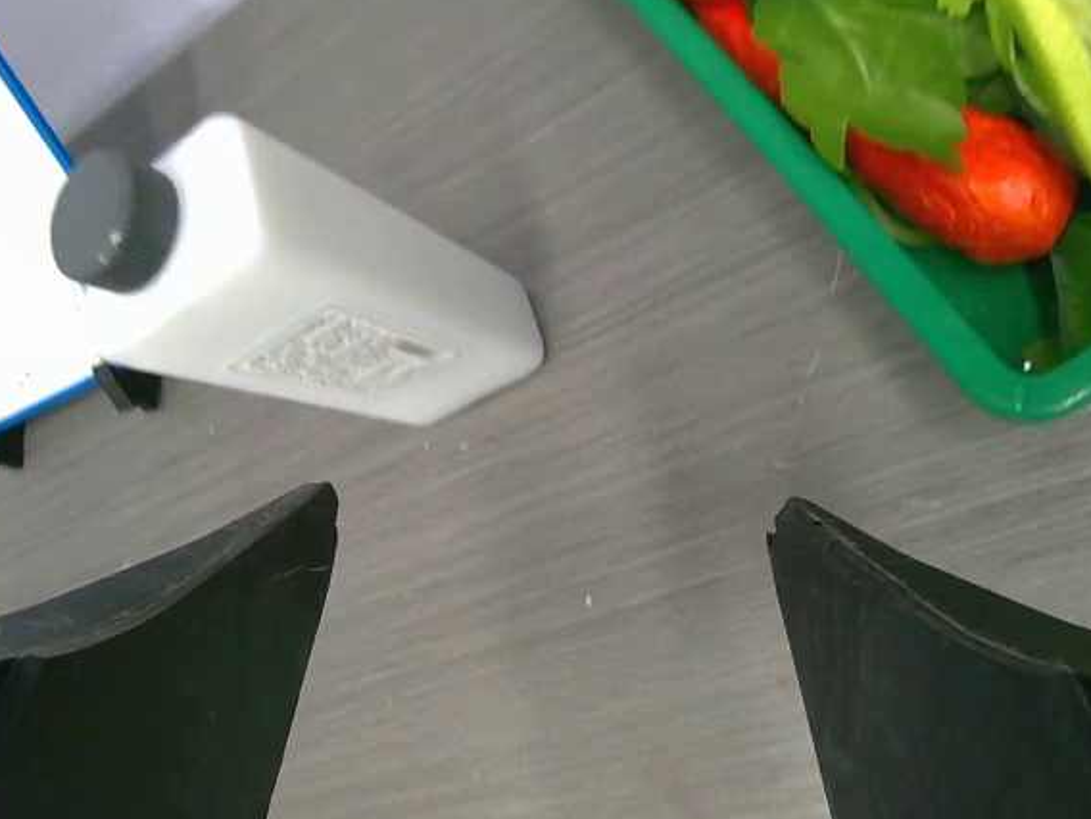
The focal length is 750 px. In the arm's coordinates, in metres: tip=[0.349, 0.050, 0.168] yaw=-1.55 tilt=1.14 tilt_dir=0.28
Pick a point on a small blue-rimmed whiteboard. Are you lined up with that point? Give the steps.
Small blue-rimmed whiteboard: at (20, 360)
Where the gripper would land if it went straight down: (753, 538)
Error right in the picture ≈ -0.421 m
Error up in the picture ≈ 0.109 m
Picture right, in the arm's axes = (cos(yaw), sin(yaw)) = (cos(-1.55), sin(-1.55)) = (0.021, -1.000)
Picture up, in the arm's axes = (-sin(yaw), cos(yaw)) = (1.000, 0.021)
Move = error right × picture right + error up × picture up = -0.421 × (0.021, -1.000) + 0.109 × (1.000, 0.021) = (0.100, 0.423) m
Target = tip + move = (0.349, 0.050) + (0.100, 0.423) = (0.449, 0.473) m
Length of the move = √(0.100² + 0.423²) = 0.435 m
Lined up (within 0.02 m)? 0.435 ≥ 0.02, so no
